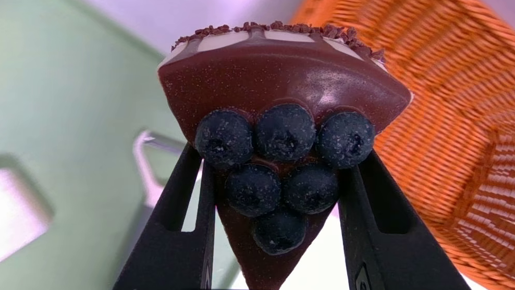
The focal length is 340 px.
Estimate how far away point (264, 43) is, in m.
0.08
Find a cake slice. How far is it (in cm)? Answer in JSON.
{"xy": [285, 95], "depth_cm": 8.3}
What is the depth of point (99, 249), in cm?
28.1
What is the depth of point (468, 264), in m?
0.27
